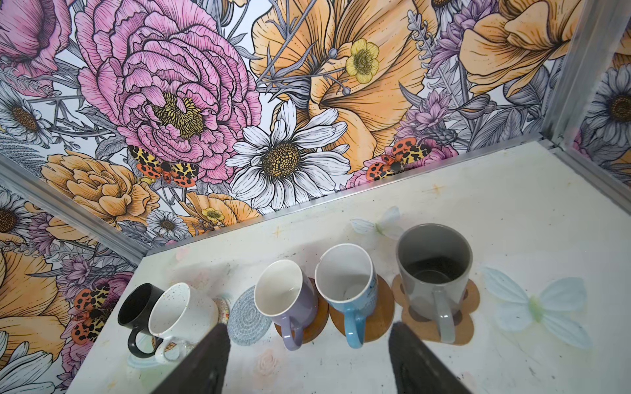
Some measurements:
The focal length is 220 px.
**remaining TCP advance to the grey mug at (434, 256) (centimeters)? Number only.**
19.4

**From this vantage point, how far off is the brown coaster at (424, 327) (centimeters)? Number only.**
31.9

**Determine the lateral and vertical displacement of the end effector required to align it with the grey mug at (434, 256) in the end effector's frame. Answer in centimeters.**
18.7 right / 11.6 down

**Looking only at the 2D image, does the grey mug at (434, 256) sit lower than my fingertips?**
no

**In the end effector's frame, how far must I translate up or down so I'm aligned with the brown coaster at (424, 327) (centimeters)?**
20.0 down

